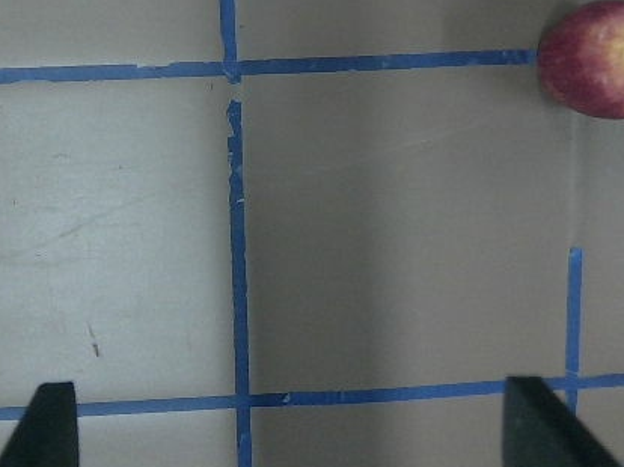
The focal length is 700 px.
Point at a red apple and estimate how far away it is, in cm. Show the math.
Location: (611, 61)
Opposite edges: (611, 0), (611, 118)
Apparent span = 118 - 0 = 118 px
Physical span: about 7.2 cm
Depth = focal length * physical span / apparent span = 700 * 7.2 / 118 = 42.7 cm
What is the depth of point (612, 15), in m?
0.421
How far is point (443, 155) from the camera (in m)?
0.483
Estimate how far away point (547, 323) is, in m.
0.502
